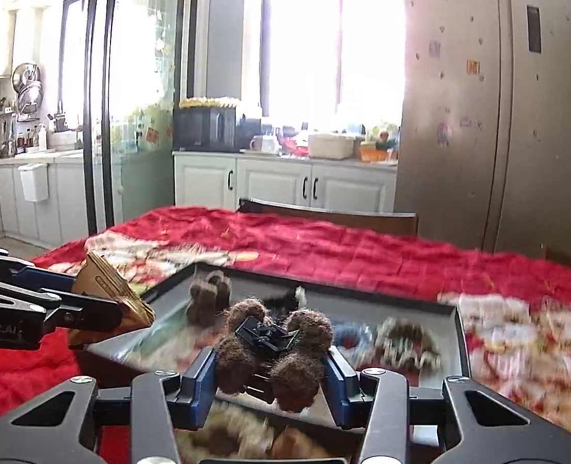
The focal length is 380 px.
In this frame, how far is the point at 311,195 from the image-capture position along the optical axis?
6.569 feet

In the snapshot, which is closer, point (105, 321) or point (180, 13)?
point (105, 321)

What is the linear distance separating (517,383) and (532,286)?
0.293 meters

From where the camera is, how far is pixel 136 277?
0.508 metres

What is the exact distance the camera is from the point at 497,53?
1.198 metres

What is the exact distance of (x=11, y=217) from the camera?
2.901 meters

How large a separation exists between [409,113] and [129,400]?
1.504 metres

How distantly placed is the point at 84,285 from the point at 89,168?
6.234 feet

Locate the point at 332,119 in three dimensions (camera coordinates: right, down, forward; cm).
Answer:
(28.7, -68.9, 226.9)

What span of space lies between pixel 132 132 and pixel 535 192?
209.0 centimetres

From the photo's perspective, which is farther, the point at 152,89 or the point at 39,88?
the point at 39,88

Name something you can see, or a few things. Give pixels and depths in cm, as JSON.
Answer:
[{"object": "brown fuzzy pom-pom hair clip", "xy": [273, 350], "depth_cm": 12.9}]

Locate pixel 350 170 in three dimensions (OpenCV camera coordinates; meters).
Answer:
(0.326, -0.312, 1.903)

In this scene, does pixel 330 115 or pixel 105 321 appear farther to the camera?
pixel 330 115

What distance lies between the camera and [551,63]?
111.7 cm

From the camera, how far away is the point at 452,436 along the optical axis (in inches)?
2.62

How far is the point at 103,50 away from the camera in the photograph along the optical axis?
5.582 feet

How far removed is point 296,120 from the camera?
236.7 cm
